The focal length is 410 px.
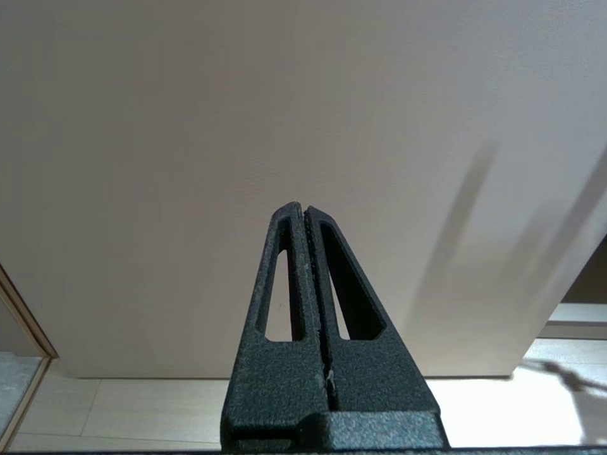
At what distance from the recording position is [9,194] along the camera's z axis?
543 millimetres

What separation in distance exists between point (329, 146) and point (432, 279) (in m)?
0.30

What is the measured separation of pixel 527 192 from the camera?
0.59 metres

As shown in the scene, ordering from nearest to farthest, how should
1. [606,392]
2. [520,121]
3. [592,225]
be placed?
[520,121] → [592,225] → [606,392]

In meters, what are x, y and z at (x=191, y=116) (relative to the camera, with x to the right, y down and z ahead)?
(-0.136, -0.134, 0.491)

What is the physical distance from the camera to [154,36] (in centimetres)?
43.1

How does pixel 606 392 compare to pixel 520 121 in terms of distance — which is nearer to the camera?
pixel 520 121

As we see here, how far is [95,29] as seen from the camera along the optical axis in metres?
0.42

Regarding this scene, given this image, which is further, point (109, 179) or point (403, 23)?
point (109, 179)

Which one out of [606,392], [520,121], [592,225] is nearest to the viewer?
[520,121]

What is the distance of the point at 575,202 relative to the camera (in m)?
0.61

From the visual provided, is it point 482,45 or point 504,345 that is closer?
point 482,45

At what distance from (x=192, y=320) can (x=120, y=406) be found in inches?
10.68

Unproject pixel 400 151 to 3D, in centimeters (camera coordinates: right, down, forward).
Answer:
(12.1, -9.6, 53.9)

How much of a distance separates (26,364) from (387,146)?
2.835 feet

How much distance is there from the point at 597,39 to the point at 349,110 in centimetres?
26.4

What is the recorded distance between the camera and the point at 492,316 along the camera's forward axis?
767 mm

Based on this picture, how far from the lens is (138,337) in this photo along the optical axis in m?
0.76

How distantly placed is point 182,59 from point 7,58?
0.20 meters

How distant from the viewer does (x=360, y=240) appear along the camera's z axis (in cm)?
63.1

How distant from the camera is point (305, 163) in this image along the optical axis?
0.54 meters

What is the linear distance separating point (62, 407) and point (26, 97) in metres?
0.64

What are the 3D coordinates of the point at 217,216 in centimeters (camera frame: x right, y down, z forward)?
(-12.4, -1.6, 58.8)
